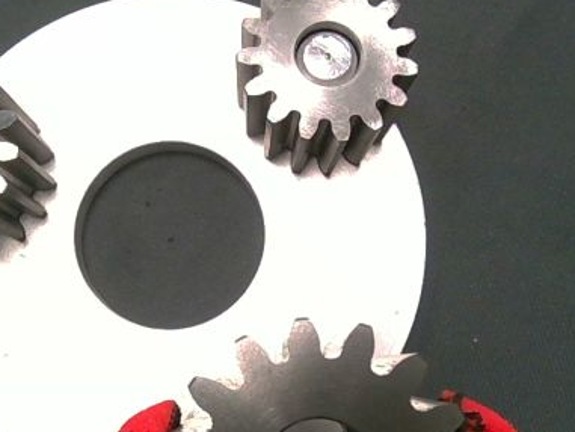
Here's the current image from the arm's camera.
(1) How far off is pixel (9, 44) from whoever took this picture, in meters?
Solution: 0.165
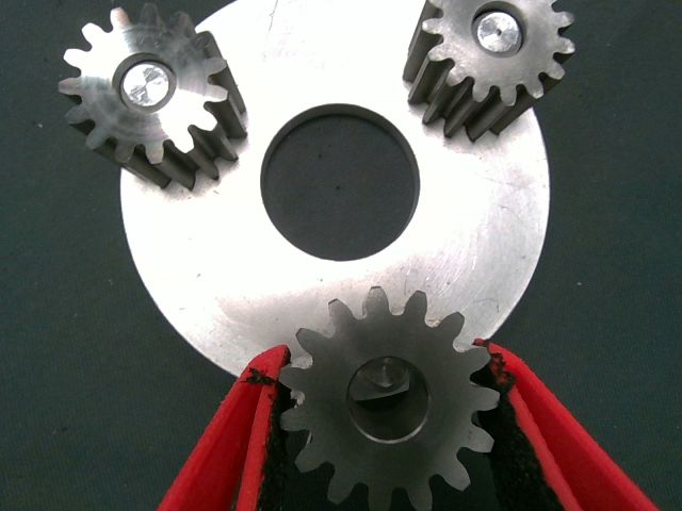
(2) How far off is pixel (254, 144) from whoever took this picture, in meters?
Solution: 0.127
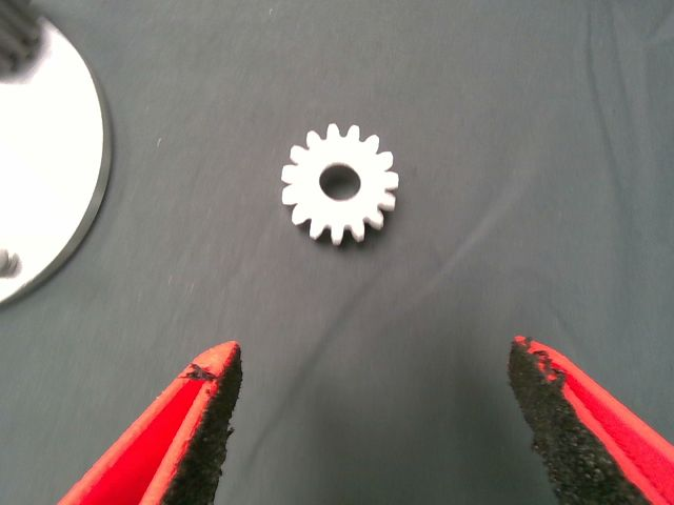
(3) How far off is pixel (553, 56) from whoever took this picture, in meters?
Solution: 0.180
